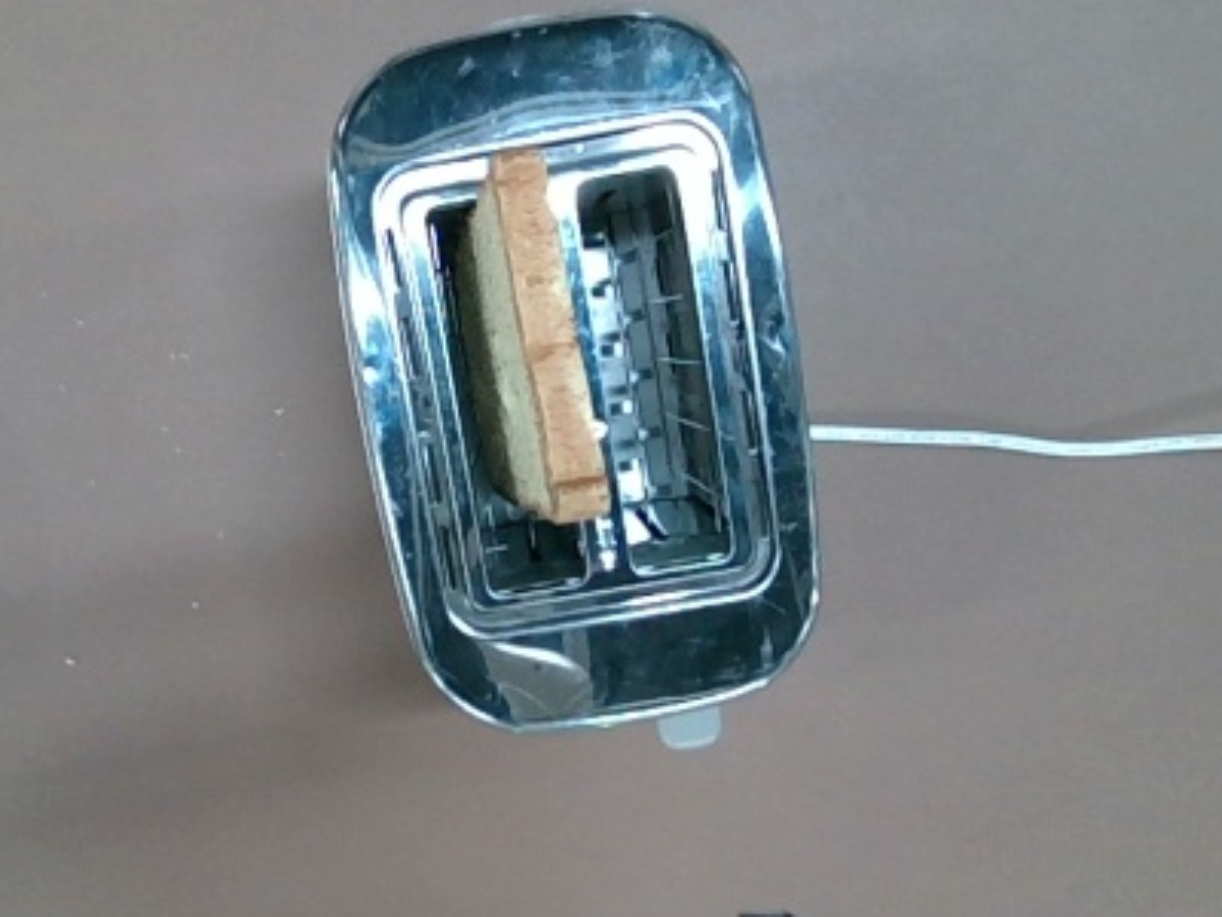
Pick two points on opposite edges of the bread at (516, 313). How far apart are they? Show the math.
Physical span ≈ 10.4 cm
Edge pixels: (489, 173), (558, 524)
Span in pixels = sqrt((558 - 489)^2 + (524 - 173)^2) = 358 px
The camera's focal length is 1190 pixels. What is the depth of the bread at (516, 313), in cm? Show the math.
Distance = focal length * physical span / span in pixels = 1190 * 10.4 / 358 = 34.6 cm
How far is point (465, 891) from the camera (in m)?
0.63
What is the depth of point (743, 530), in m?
0.42
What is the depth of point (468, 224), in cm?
40.4
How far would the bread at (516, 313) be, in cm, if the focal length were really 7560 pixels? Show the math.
Distance = focal length * physical span / span in pixels = 7560 * 10.4 / 358 = 219.6 cm
